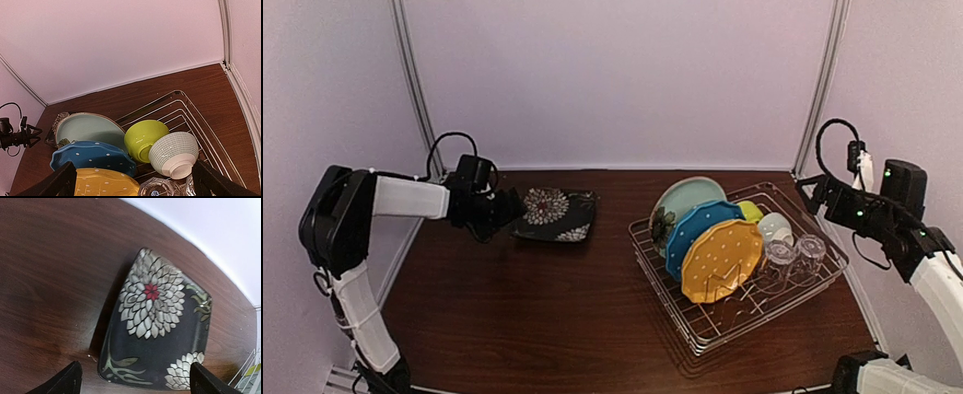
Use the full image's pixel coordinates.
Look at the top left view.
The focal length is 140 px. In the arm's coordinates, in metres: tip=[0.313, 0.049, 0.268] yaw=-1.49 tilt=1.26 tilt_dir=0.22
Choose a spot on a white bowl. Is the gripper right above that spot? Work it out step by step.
White bowl: pixel (175, 153)
Going straight down, the gripper lands at: (171, 191)
Offset right in the picture ≈ 0.016 m
Offset up in the picture ≈ 0.069 m
Picture right, in the arm's axes = (cos(yaw), sin(yaw)) = (cos(-1.49), sin(-1.49)) = (0.081, -0.997)
Picture up, in the arm's axes = (-sin(yaw), cos(yaw)) = (0.997, 0.081)
Move = offset right · picture right + offset up · picture up = 0.016 · (0.081, -0.997) + 0.069 · (0.997, 0.081) = (0.070, -0.010) m
Target = tip + move = (0.313, 0.049) + (0.070, -0.010) = (0.383, 0.039) m
Length of the move = √(0.070² + (-0.010)²) = 0.071 m
Lined up (within 0.02 m)? 0.071 ≥ 0.02, so no
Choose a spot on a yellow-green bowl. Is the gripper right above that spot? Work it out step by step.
Yellow-green bowl: pixel (145, 137)
Going straight down, the gripper lands at: (171, 191)
Offset right in the picture ≈ -0.039 m
Offset up in the picture ≈ 0.118 m
Picture right, in the arm's axes = (cos(yaw), sin(yaw)) = (cos(-1.49), sin(-1.49)) = (0.081, -0.997)
Picture up, in the arm's axes = (-sin(yaw), cos(yaw)) = (0.997, 0.081)
Move = offset right · picture right + offset up · picture up = -0.039 · (0.081, -0.997) + 0.118 · (0.997, 0.081) = (0.114, 0.048) m
Target = tip + move = (0.313, 0.049) + (0.114, 0.048) = (0.427, 0.097) m
Length of the move = √(0.114² + 0.048²) = 0.124 m
Lined up (within 0.02 m)? 0.124 ≥ 0.02, so no
